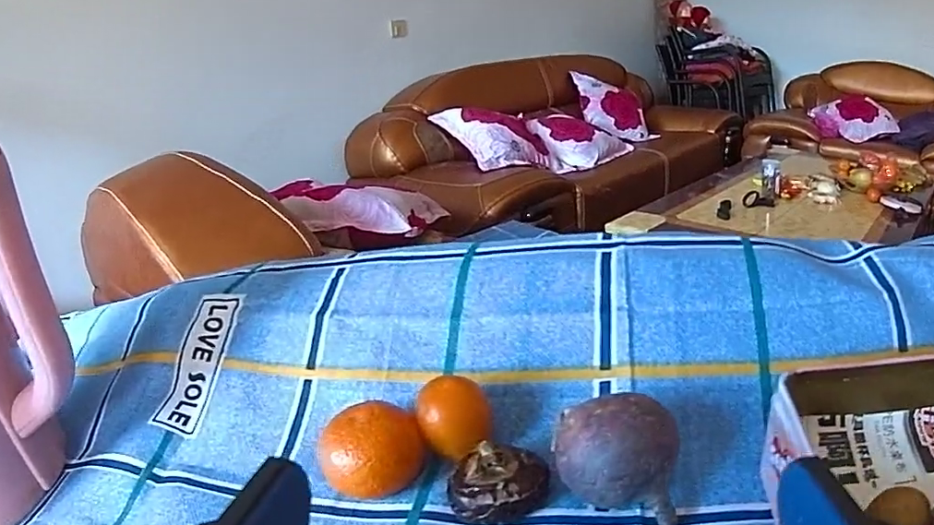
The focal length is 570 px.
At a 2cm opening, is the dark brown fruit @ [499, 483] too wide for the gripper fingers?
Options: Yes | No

Yes

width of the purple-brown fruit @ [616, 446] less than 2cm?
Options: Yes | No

No

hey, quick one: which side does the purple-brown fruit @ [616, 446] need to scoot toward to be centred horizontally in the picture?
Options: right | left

left

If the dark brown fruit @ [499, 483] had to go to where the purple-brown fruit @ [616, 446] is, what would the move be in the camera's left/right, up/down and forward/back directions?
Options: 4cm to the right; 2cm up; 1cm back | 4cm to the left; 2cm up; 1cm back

4cm to the right; 2cm up; 1cm back

